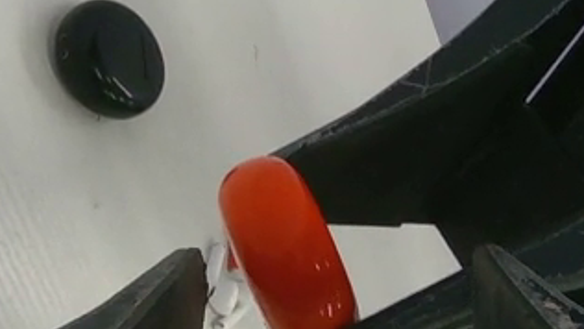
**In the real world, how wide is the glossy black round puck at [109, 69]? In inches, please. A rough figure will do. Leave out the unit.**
2

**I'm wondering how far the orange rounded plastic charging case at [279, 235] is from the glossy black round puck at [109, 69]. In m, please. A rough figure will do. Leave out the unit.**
0.16

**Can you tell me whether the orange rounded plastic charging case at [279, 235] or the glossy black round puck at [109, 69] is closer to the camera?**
orange rounded plastic charging case

